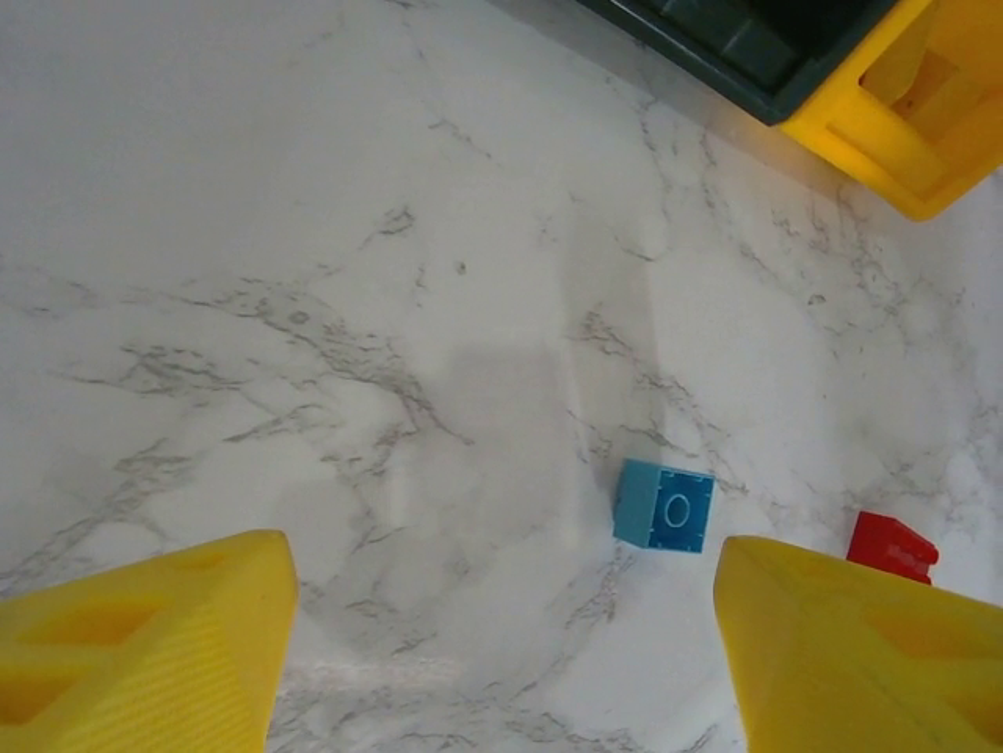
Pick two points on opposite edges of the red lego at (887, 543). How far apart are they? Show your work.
Physical size ≈ 4.9 cm
Opposite edges: (853, 534), (938, 558)
Size in the image = √((938 - 853)² + (558 - 534)²) = 88 px
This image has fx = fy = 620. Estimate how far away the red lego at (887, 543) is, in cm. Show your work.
Depth = focal length · physical size / size in the image = 620 · 4.9 / 88 = 34.5 cm
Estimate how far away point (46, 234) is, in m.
0.15
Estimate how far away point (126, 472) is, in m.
0.16
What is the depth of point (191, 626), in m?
0.07
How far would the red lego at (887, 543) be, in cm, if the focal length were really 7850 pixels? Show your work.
Depth = focal length · physical size / size in the image = 7850 · 4.9 / 88 = 437.1 cm
